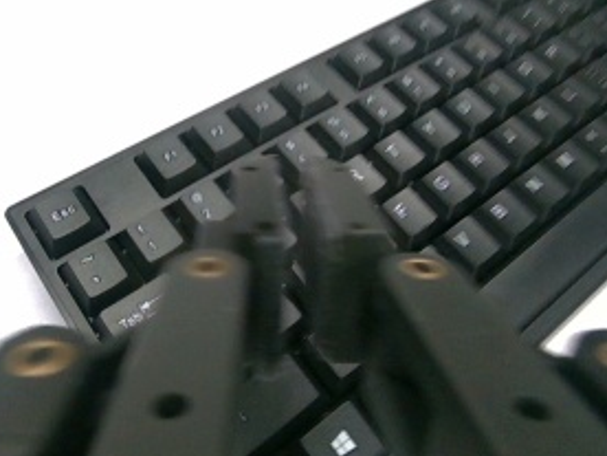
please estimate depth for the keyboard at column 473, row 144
I'd say 6.9in.

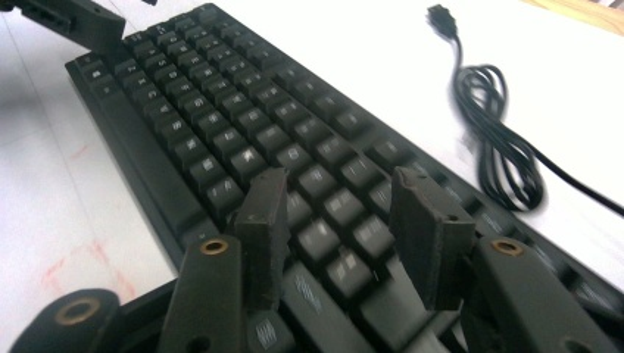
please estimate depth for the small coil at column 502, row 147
I'd say 6.8in.

